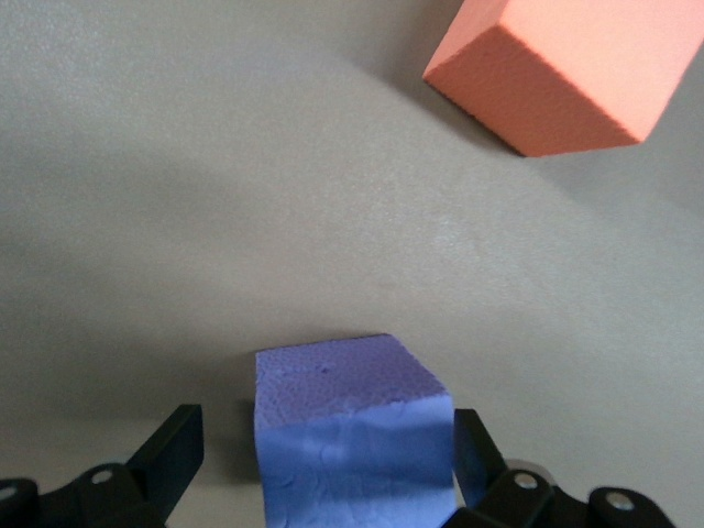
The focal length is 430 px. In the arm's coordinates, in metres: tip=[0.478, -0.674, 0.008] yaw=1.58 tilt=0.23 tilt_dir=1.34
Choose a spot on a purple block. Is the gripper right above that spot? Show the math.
Purple block: at (347, 425)
Spot straight below the gripper: (328, 429)
Error right in the image ≈ -0.001 m
Error up in the image ≈ 0.025 m
Image right, in the arm's axes = (cos(yaw), sin(yaw)) = (cos(1.58), sin(1.58)) = (-0.009, 1.000)
Image up, in the arm's axes = (-sin(yaw), cos(yaw)) = (-1.000, -0.009)
Move = error right × image right + error up × image up = -0.001 × (-0.009, 1.000) + 0.025 × (-1.000, -0.009) = (-0.025, -0.001) m
New position = tip + move = (0.478, -0.674) + (-0.025, -0.001) = (0.453, -0.675) m
Distance to move = √((-0.025)² + (-0.001)²) = 0.025 m
Lined up (within 0.02 m)? 0.025 ≥ 0.02, so no
